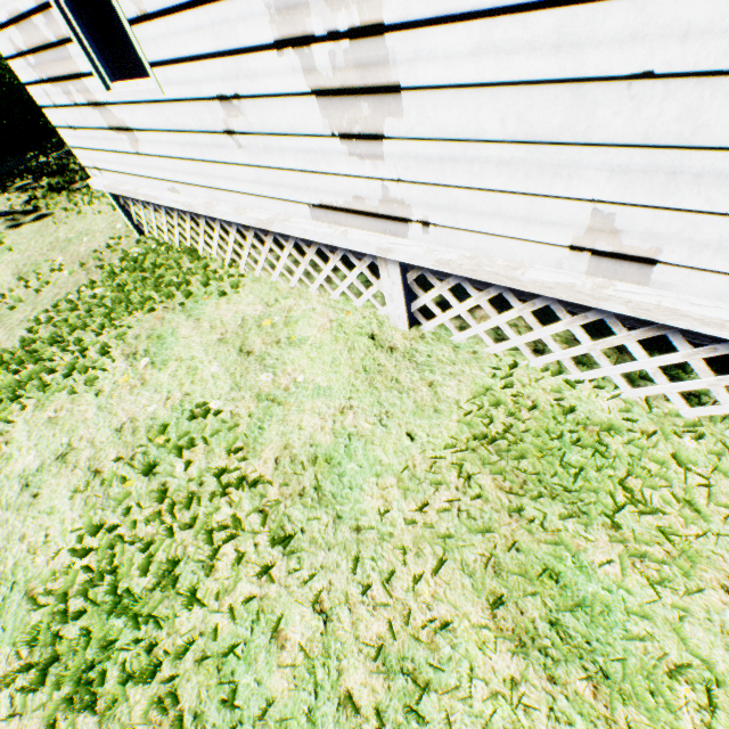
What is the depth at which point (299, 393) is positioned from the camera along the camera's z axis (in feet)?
9.89

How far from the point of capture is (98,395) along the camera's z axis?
3.42 meters

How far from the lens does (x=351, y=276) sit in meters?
3.29

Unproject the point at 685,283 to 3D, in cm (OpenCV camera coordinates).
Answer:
(147, -37, 167)

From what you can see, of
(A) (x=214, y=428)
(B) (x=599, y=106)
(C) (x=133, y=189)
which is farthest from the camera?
(C) (x=133, y=189)

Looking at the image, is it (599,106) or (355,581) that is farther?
(355,581)

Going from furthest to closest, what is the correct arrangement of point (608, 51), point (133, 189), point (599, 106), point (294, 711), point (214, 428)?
point (133, 189) > point (214, 428) > point (294, 711) > point (599, 106) > point (608, 51)

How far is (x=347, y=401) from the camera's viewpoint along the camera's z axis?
2834mm

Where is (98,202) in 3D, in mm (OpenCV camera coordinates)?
(-5418, -3307, 7426)

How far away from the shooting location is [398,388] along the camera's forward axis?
111 inches

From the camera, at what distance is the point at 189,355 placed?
142 inches

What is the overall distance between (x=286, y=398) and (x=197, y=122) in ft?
7.70

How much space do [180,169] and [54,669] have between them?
13.1ft

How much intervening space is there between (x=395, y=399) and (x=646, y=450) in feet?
5.15

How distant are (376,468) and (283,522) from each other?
0.68 m

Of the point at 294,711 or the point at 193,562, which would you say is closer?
the point at 294,711

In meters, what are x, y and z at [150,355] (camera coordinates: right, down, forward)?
(-2.18, -0.09, 3.71)

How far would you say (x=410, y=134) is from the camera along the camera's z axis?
1959 mm

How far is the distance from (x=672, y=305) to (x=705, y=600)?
1368 millimetres

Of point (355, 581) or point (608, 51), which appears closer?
point (608, 51)

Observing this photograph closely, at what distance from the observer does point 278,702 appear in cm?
178

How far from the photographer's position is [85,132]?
14.1 feet

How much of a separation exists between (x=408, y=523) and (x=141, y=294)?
4.25 meters
